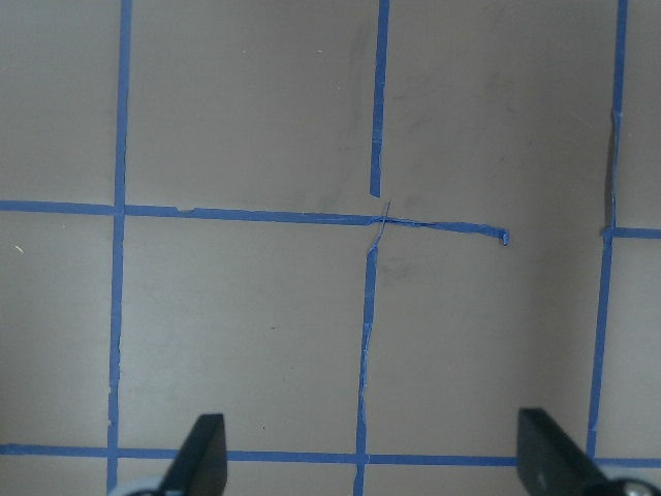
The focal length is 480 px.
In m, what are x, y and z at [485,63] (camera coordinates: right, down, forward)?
(0.150, -0.181, 0.465)

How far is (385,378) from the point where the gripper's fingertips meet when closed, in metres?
0.330

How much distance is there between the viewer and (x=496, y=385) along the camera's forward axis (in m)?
0.485

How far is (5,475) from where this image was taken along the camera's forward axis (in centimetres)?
46.7

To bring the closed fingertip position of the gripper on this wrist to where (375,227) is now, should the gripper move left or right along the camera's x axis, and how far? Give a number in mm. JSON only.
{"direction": "right", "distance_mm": 31}

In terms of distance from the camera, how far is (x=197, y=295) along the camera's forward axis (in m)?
0.466

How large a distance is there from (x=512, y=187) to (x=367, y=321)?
0.643 feet

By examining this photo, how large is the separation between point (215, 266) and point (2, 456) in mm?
281

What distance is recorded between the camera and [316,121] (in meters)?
0.462

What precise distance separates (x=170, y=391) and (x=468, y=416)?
11.75 inches

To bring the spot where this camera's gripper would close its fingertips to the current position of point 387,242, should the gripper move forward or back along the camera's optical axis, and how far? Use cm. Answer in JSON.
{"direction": "forward", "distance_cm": 31.2}

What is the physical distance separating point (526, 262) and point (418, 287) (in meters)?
0.111

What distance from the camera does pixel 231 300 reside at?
0.468 metres

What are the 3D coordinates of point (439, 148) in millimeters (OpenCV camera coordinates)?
(105, -99, 469)

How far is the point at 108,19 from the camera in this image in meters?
0.448

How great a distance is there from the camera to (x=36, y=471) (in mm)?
469

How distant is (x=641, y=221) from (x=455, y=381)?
24.8 centimetres

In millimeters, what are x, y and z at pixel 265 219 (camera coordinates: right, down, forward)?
(-64, -29, 465)

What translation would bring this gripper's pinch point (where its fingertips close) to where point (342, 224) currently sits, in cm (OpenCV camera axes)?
(-0.2, -8.2, 30.9)

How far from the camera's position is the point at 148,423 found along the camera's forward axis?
47.1 centimetres

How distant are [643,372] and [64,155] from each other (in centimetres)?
61.5

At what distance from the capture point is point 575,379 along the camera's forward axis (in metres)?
0.489
